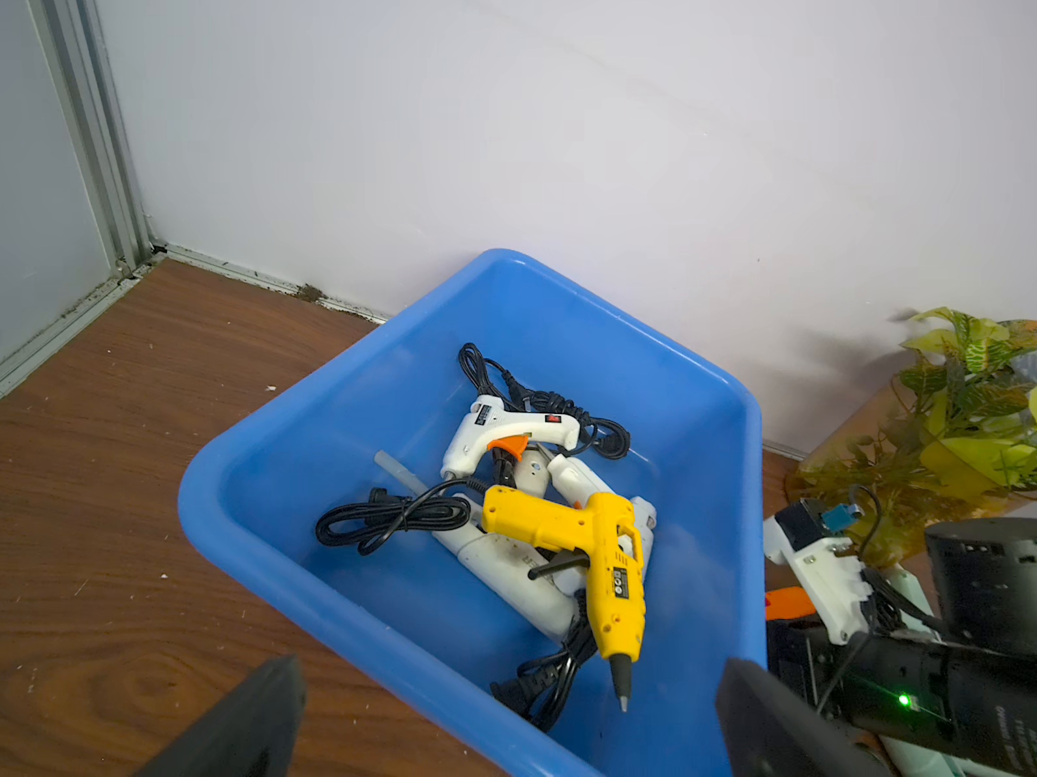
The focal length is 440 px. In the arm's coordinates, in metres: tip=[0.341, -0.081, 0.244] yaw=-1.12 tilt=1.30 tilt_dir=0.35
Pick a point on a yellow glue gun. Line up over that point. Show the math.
Yellow glue gun: pixel (593, 557)
Going straight down, the gripper lands: below the picture
Offset right in the picture ≈ 0.114 m
Offset up in the picture ≈ 0.118 m
Picture right, in the arm's axes = (cos(yaw), sin(yaw)) = (cos(-1.12), sin(-1.12)) = (0.436, -0.900)
Picture up, in the arm's axes = (-sin(yaw), cos(yaw)) = (0.900, 0.436)
Move = offset right · picture right + offset up · picture up = 0.114 · (0.436, -0.900) + 0.118 · (0.900, 0.436) = (0.156, -0.051) m
New position = tip + move = (0.341, -0.081) + (0.156, -0.051) = (0.497, -0.132) m
Length of the move = √(0.156² + (-0.051)²) = 0.164 m
Lined up before moving (within 0.02 m)? 0.164 ≥ 0.02, so no
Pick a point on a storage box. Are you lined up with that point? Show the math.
Storage box: pixel (310, 442)
Going straight down, the gripper lands: below the picture
Offset right in the picture ≈ -0.077 m
Offset up in the picture ≈ 0.149 m
Picture right, in the arm's axes = (cos(yaw), sin(yaw)) = (cos(-1.12), sin(-1.12)) = (0.436, -0.900)
Picture up, in the arm's axes = (-sin(yaw), cos(yaw)) = (0.900, 0.436)
Move = offset right · picture right + offset up · picture up = -0.077 · (0.436, -0.900) + 0.149 · (0.900, 0.436) = (0.101, 0.134) m
New position = tip + move = (0.341, -0.081) + (0.101, 0.134) = (0.442, 0.053) m
Length of the move = √(0.101² + 0.134²) = 0.168 m
Lined up (within 0.02 m)? 0.168 ≥ 0.02, so no
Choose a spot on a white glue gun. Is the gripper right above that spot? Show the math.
White glue gun: pixel (505, 427)
Going straight down, the gripper lands: below the picture
Offset right in the picture ≈ 0.066 m
Offset up in the picture ≈ 0.248 m
Picture right, in the arm's axes = (cos(yaw), sin(yaw)) = (cos(-1.12), sin(-1.12)) = (0.436, -0.900)
Picture up, in the arm's axes = (-sin(yaw), cos(yaw)) = (0.900, 0.436)
Move = offset right · picture right + offset up · picture up = 0.066 · (0.436, -0.900) + 0.248 · (0.900, 0.436) = (0.252, 0.049) m
New position = tip + move = (0.341, -0.081) + (0.252, 0.049) = (0.593, -0.032) m
Length of the move = √(0.252² + 0.049²) = 0.257 m
Lined up (within 0.02 m)? 0.257 ≥ 0.02, so no
